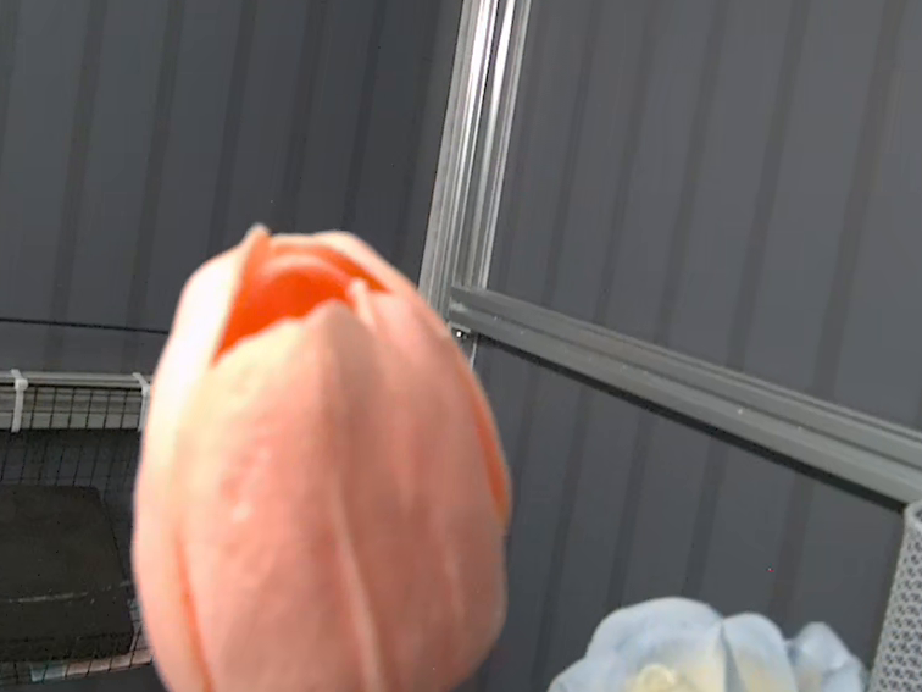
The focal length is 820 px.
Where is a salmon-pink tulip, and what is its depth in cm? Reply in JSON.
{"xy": [321, 465], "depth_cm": 7.0}
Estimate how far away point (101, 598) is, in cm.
48.5
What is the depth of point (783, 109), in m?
0.515
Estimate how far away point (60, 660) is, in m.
0.471
